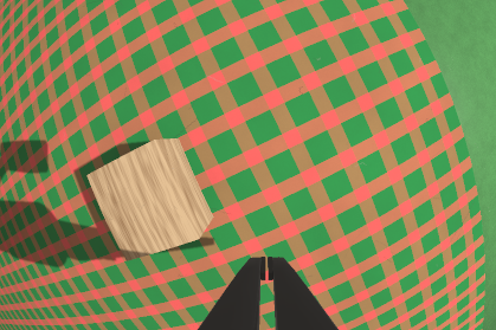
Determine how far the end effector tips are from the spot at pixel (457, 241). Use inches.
6

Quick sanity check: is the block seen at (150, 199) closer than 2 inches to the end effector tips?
no

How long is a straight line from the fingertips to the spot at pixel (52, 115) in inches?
7

